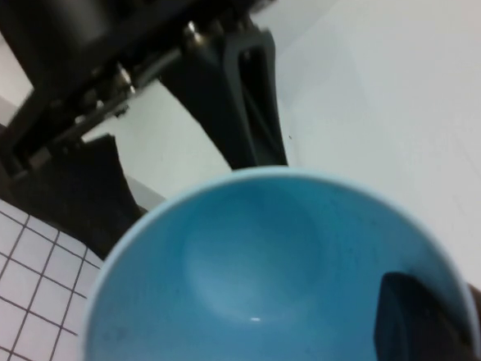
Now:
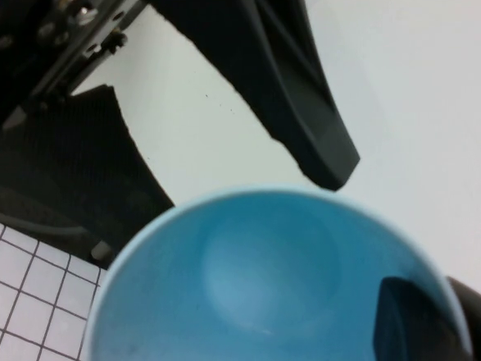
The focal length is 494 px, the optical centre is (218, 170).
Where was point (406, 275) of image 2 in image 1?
on the gripper
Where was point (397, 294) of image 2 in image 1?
on the gripper
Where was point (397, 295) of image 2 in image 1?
on the gripper
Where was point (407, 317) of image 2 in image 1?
on the gripper
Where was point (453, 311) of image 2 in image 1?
on the gripper
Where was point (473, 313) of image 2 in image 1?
on the gripper
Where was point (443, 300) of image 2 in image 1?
on the gripper
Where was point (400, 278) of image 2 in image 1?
on the gripper
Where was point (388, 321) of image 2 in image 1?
on the gripper
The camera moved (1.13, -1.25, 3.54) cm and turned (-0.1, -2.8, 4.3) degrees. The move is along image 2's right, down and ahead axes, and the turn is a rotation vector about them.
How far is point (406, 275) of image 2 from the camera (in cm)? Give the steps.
Same point in image 1: it moves with the camera, so can't triangulate
Depth ≈ 10.9 cm
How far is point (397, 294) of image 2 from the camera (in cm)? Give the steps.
Same point in image 1: it moves with the camera, so can't triangulate
Depth ≈ 10.1 cm
